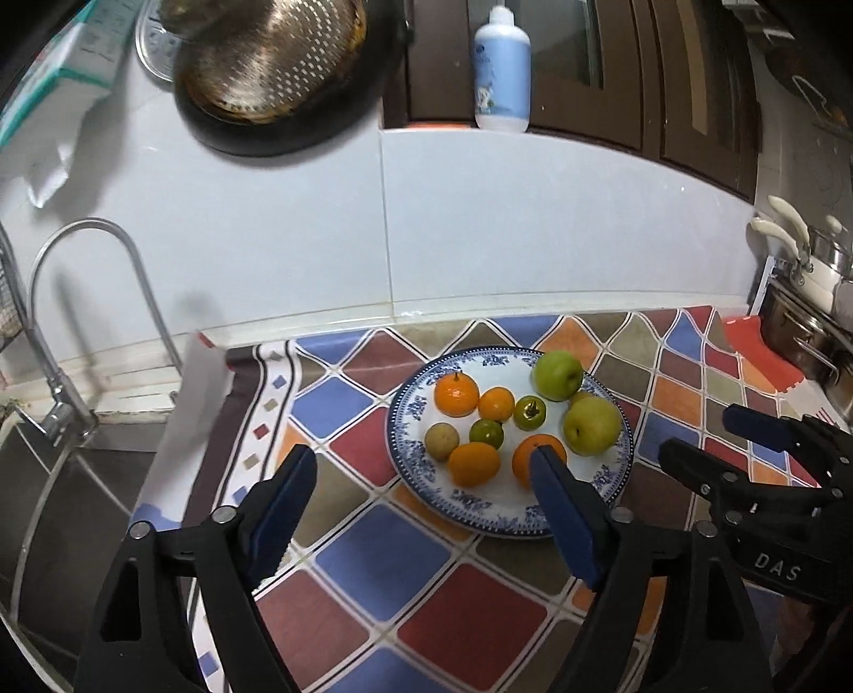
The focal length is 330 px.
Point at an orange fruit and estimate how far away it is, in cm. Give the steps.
Pixel: (457, 393)
Edge pixels: (434, 394), (479, 394)
Size in pixels = 479 - 434 = 45 px
Actual size: about 3.9 cm
Depth = focal length * actual size / size in pixels = 330 * 3.9 / 45 = 28.6 cm
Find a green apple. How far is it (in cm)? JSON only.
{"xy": [558, 373], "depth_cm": 28.0}
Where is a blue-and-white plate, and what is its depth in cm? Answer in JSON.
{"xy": [499, 506], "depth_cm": 20.9}
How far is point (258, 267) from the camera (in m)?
0.307
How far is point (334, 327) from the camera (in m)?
0.346
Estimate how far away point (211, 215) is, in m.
0.263
